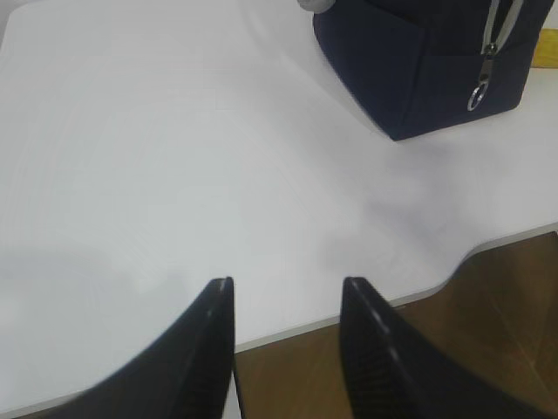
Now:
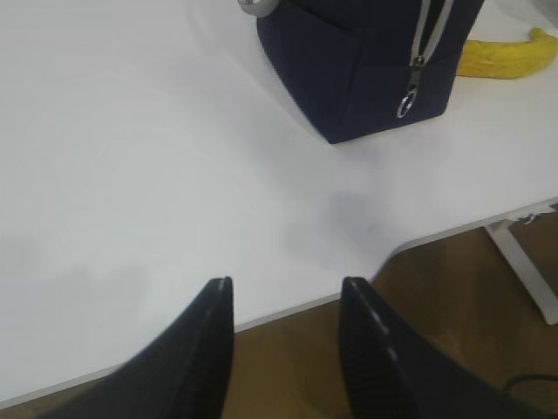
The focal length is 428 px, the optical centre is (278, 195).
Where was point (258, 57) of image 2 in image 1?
[316, 57]
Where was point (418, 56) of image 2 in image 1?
[490, 43]
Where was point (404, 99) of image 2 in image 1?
[475, 90]
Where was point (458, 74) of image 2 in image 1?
[532, 65]
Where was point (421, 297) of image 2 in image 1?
[489, 309]
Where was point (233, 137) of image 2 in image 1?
[292, 137]
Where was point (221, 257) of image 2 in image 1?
[281, 256]
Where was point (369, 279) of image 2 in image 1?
[439, 282]
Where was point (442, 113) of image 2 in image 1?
[516, 105]
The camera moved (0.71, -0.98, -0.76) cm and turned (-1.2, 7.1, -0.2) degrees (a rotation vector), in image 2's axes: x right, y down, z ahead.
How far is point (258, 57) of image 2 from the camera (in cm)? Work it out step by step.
Same point in image 1: (316, 57)
Lens distortion: small
With the camera's turn undone = (316, 57) rotated by (1.2, -7.1, 0.2) degrees = (263, 48)
Disparity in y = 48 - 57 = -9 px, too small to triangulate
Estimated depth: about 54.1 cm
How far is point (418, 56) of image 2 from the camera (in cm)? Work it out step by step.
Same point in image 1: (490, 43)
Lens distortion: small
With the camera's turn undone = (490, 43) rotated by (1.2, -7.1, 0.2) degrees = (429, 42)
Disparity in y = 42 - 56 = -14 px
Pixels from centre = 42 - 195 = -153 px
Depth = (focal length * move down - pixels from centre * move ahead) / disparity = (428 * (-0.98) - (-153) * (-0.76)) / (-14) = (-419.44 - 116.28) / (-14) = -535.72 / (-14) = 38.3 cm
